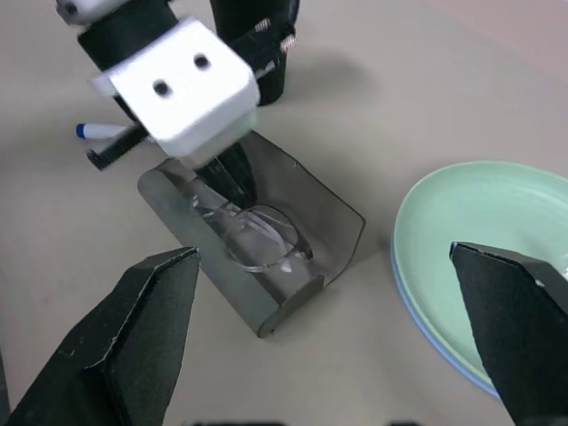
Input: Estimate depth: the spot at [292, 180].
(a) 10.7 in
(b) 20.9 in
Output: (a)
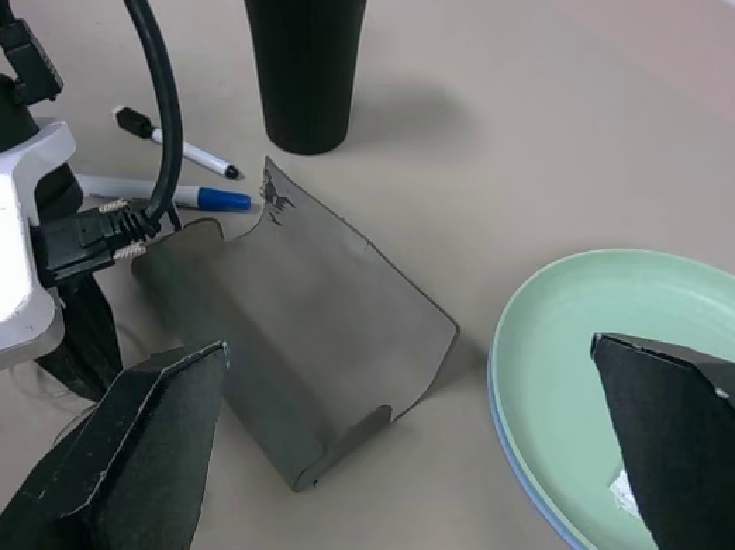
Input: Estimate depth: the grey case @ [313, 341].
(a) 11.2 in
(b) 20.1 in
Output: (a)
